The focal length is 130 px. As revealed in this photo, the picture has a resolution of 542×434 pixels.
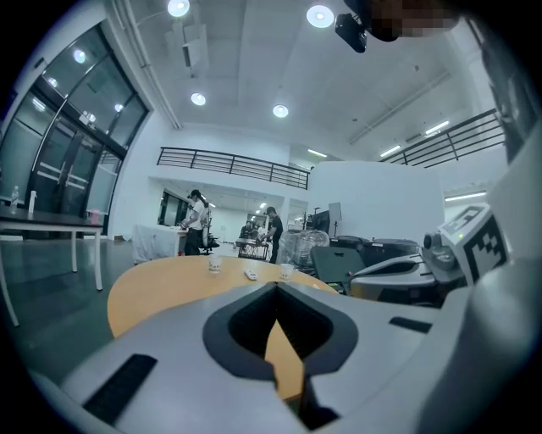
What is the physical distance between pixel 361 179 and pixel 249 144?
12.755 ft

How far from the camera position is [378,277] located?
11.9 centimetres

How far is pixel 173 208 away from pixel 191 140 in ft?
10.529

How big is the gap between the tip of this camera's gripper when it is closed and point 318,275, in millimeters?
843

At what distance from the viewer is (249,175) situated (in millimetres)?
4229

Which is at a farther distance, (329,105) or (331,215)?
(329,105)

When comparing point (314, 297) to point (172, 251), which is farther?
point (172, 251)

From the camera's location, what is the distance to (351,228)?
223.0 centimetres

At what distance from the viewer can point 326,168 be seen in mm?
3423

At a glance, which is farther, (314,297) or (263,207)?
(263,207)

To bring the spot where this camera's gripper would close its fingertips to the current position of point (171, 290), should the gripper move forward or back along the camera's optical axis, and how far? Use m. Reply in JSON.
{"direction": "forward", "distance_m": 0.234}

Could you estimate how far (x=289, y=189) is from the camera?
4418 millimetres

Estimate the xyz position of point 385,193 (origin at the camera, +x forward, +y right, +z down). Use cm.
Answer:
(169.6, 186.7, -38.8)

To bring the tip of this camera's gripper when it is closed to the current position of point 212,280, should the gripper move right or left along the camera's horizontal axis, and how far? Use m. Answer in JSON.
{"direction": "left", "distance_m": 0.278}

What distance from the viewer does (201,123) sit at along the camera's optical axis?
3.884 metres

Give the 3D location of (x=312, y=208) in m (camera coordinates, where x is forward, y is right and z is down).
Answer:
(3.749, 1.181, -0.271)

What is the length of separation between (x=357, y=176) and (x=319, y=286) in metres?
2.596

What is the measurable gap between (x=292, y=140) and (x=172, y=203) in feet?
19.585

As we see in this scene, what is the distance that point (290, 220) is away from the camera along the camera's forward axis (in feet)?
15.690

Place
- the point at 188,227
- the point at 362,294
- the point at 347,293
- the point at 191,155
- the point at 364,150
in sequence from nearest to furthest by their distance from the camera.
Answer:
the point at 362,294 → the point at 347,293 → the point at 188,227 → the point at 191,155 → the point at 364,150

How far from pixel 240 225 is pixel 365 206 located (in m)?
4.842

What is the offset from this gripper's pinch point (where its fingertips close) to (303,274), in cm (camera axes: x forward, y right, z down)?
(71.1, 20.3, 33.8)

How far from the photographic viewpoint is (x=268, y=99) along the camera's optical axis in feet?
10.339

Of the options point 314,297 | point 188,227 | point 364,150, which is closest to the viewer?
point 314,297

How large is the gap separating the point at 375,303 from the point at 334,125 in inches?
221.21

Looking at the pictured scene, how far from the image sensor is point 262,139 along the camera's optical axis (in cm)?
446.4

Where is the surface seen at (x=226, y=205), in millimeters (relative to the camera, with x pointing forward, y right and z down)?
(5548, -2080, -520)
